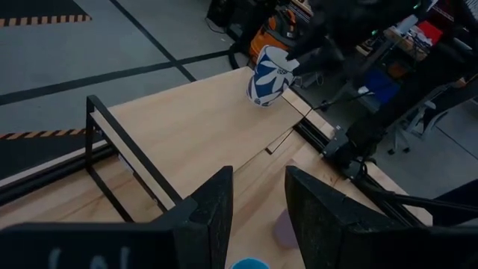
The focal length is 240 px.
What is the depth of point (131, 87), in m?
1.761
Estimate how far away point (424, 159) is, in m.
3.036
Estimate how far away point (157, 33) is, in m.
2.362
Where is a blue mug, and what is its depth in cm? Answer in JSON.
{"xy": [272, 78], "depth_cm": 49.2}
